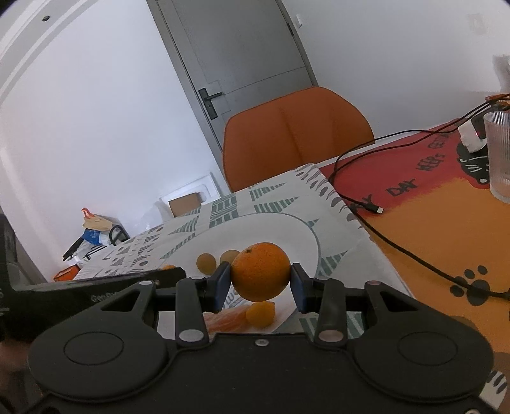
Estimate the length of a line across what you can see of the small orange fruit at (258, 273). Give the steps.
True size ~ 3.2 cm
Endpoints: (235, 288), (287, 256)
Size in the image = sqrt((287 - 235)**2 + (288 - 256)**2) = 61 px
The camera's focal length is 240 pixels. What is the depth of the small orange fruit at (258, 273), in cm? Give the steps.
Distance = focal length * true size / size in the image = 240 * 3.2 / 61 = 12.6 cm
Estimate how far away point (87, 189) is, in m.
1.625
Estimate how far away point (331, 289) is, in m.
0.086
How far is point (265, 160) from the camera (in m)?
0.715
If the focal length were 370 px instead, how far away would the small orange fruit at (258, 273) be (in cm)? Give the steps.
Distance = focal length * true size / size in the image = 370 * 3.2 / 61 = 19.4 cm
